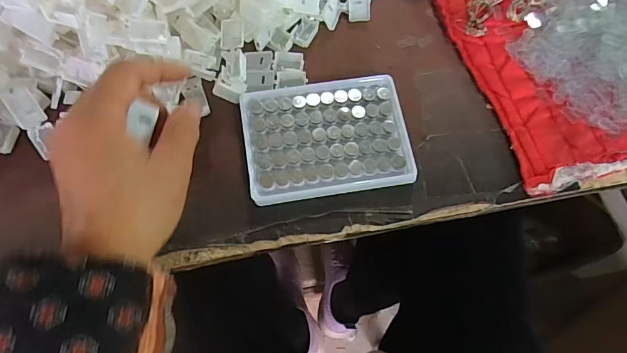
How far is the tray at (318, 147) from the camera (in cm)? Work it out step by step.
Edge pixels: (245, 150), (405, 126)
Real span ≈ 13.4 cm
Apparent span = √((405 - 245)² + (150 - 126)²) = 162 px
Focal length ≈ 420 px
Distance = focal length × real span / apparent span = 420 × 13.4 / 162 = 34.7 cm
